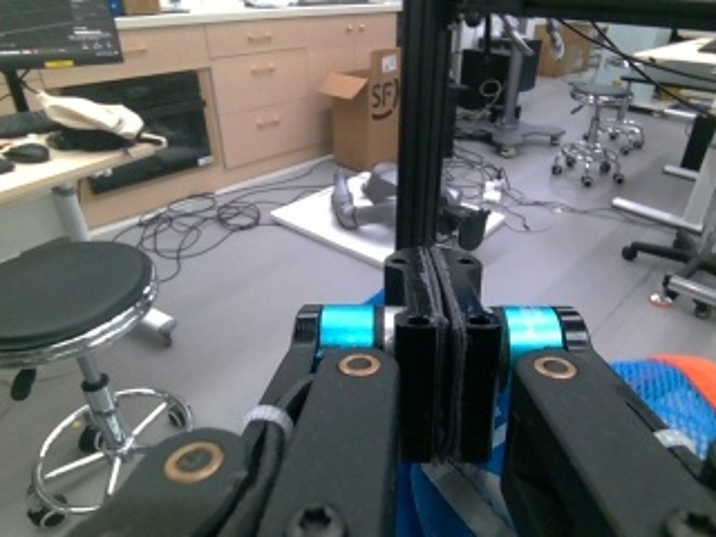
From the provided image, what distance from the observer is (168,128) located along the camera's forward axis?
2319mm

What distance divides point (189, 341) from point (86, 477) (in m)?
0.526

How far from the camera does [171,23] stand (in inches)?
84.37

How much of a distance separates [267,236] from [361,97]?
3.097ft

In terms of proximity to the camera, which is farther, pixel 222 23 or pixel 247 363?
pixel 222 23

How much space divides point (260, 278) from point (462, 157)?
164.4 centimetres

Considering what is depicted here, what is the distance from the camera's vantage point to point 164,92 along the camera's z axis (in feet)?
7.365

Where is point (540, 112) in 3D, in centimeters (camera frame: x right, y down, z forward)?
(138.8, -118.2, 361.2)

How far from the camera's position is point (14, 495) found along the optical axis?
3.742ft

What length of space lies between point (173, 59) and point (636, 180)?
8.233ft

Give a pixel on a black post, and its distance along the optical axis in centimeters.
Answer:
(424, 124), 103.8 centimeters

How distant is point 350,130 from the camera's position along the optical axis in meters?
2.706

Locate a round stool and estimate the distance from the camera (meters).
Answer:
(48, 296), 0.825 meters

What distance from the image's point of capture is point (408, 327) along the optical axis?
0.084m

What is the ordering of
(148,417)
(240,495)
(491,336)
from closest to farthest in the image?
(240,495), (491,336), (148,417)

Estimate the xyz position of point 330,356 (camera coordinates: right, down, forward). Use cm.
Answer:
(-0.4, 1.4, 7.5)

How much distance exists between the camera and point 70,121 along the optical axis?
1162 millimetres

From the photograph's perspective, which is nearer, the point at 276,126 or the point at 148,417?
the point at 148,417

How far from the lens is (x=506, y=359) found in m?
0.085
